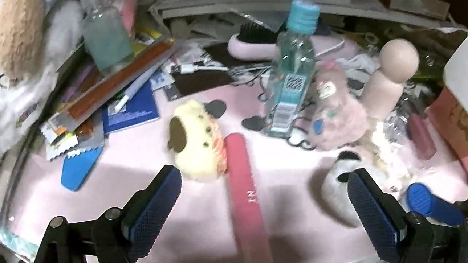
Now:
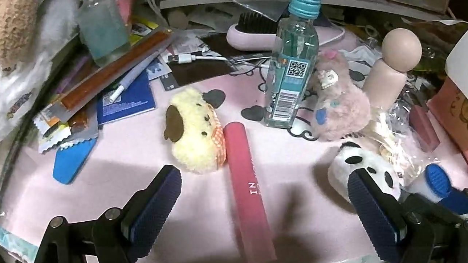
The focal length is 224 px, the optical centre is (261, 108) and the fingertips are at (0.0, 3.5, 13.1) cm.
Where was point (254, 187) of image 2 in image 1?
[252, 195]
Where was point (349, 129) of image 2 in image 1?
[346, 139]
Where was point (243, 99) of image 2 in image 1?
[244, 109]
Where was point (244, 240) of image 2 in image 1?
[243, 245]
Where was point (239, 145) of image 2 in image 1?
[239, 155]
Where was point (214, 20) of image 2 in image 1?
[216, 29]
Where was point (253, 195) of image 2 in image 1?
[252, 203]
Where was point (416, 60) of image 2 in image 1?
[413, 70]
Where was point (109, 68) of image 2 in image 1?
[114, 78]
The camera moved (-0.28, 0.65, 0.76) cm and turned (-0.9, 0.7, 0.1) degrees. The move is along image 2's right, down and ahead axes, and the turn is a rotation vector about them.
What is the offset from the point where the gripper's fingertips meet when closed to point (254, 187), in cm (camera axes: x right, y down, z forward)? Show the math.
Same point in image 1: (252, 195)
Lens distortion: small
Without the rotation = (252, 195) rotated by (0.9, -0.7, -0.1) degrees = (249, 191)
Parallax in x = 249 − 254 = -5 px, too small to triangulate
Estimated depth ≈ 13.3 cm
Right of the camera ≈ -0.5 cm
Down from the camera ≈ 4.9 cm
From the fingertips = (right, down, depth) − fingertips = (-0.5, 4.9, 13.3) − (0.0, 3.5, 13.1) = (-0.5, 1.4, 0.2) cm
Between the fingers? maybe
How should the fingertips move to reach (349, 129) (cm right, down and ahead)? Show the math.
Same point in image 1: (346, 139)
Lens distortion: small
Without the rotation = (346, 139) rotated by (0.9, -0.7, -0.1) degrees = (343, 135)
Parallax in x = 343 − 349 = -6 px, too small to triangulate
Estimated depth ≈ 17.3 cm
Right of the camera ≈ 7.2 cm
Down from the camera ≈ 1.8 cm
From the fingertips = (right, down, depth) − fingertips = (7.2, 1.8, 17.3) − (0.0, 3.5, 13.1) = (7.2, -1.7, 4.2) cm
Between the fingers? no
